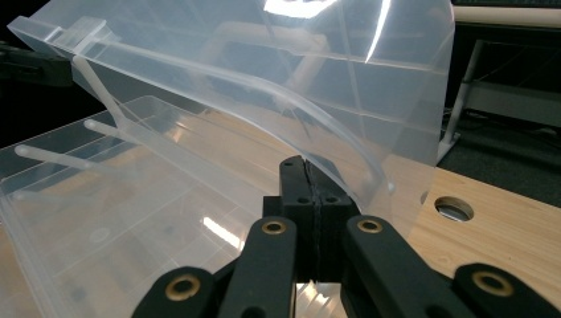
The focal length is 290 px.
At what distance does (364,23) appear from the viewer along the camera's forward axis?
0.335ft

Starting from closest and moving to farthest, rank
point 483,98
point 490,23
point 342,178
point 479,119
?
point 342,178 < point 490,23 < point 483,98 < point 479,119

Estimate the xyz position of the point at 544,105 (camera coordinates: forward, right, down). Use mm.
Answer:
(1327, 1228, -249)

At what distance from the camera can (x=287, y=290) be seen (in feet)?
0.169

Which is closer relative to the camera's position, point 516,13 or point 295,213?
point 295,213

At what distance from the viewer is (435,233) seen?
0.370 metres

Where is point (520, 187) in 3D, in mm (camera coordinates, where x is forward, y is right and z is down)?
(1376, 1161, 137)

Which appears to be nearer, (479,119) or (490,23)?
(490,23)

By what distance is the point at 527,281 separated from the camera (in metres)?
0.311

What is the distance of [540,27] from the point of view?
823 mm

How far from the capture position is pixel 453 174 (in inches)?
18.27

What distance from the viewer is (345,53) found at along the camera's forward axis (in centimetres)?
9.9

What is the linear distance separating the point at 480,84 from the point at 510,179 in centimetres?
50.1

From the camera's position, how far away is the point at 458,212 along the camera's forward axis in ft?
1.349

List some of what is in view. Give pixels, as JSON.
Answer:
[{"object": "lid", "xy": [278, 73]}]

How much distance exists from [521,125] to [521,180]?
0.562 m

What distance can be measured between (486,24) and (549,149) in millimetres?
1175

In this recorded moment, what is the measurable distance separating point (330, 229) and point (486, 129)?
7.099 ft
